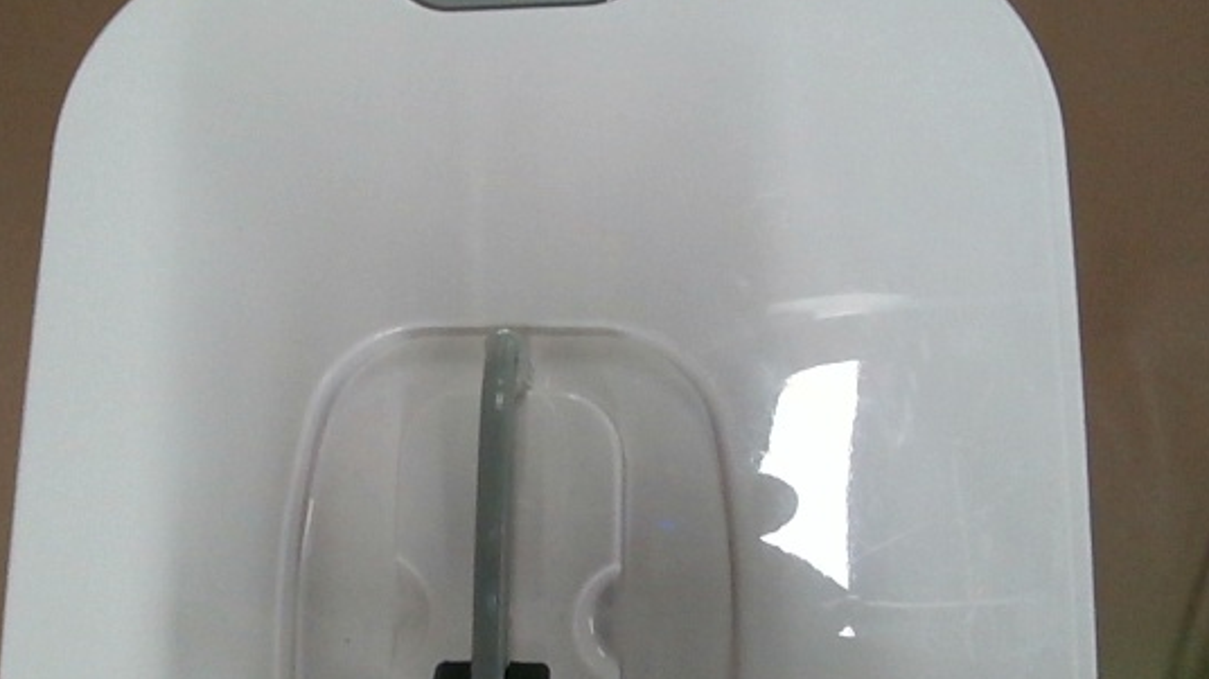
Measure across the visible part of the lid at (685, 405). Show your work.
True size ≈ 21.2 cm
Edge pixels: (27, 386), (1082, 418)
Size in pixels = √((1082 - 27)² + (418 - 386)²) = 1055 px
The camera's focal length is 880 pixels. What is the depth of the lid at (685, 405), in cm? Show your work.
Depth = focal length · true size / size in pixels = 880 · 21.2 / 1055 = 17.7 cm
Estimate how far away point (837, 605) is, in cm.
16.8
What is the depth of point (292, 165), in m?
0.190
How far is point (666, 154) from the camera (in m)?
0.183
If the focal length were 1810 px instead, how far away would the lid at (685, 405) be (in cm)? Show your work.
Depth = focal length · true size / size in pixels = 1810 · 21.2 / 1055 = 36.4 cm
